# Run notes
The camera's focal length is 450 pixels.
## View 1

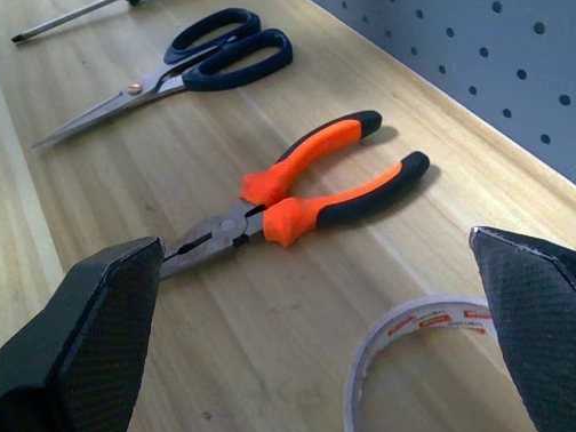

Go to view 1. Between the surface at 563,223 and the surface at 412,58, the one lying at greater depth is the surface at 412,58.
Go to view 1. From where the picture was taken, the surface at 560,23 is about 20.4cm away.
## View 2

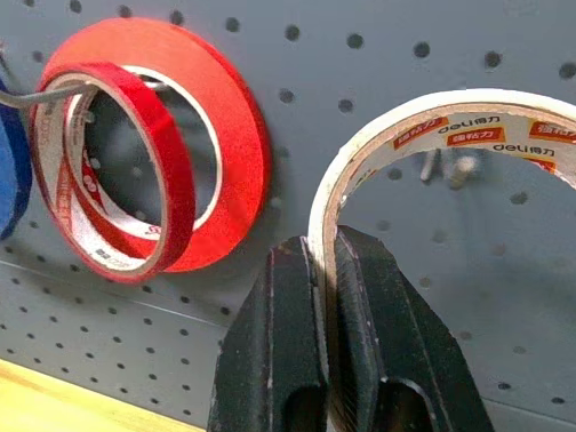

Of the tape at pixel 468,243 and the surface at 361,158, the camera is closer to the surface at 361,158.
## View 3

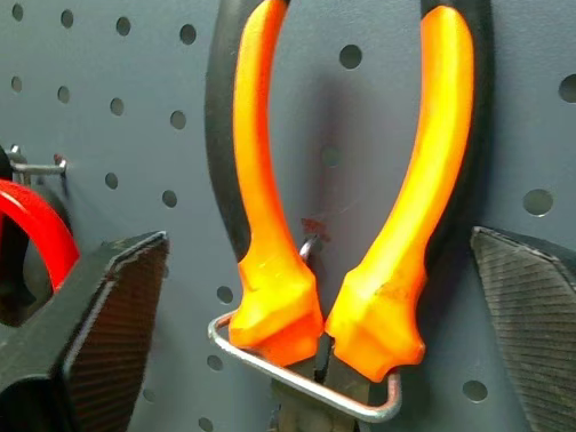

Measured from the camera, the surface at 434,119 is 9.2cm away.
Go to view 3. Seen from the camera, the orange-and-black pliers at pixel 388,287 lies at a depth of 9.6cm.
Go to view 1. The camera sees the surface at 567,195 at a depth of 22.6cm.
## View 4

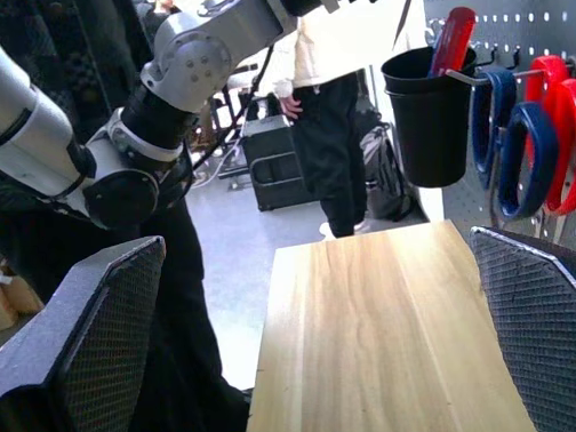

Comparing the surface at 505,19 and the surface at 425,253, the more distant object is the surface at 425,253.
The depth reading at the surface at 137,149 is 39.5cm.
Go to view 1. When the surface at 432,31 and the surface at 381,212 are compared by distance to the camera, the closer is the surface at 381,212.
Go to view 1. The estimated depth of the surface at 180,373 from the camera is 18.7cm.
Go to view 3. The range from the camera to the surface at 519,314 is 8.5cm.
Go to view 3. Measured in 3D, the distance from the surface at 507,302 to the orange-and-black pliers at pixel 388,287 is 2.3cm.
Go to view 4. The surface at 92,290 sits 7.0cm from the camera.
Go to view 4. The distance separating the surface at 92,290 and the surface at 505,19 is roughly 42.9cm.
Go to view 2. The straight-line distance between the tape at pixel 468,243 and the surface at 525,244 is 2.3cm.
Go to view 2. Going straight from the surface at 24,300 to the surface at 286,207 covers 23.0cm.
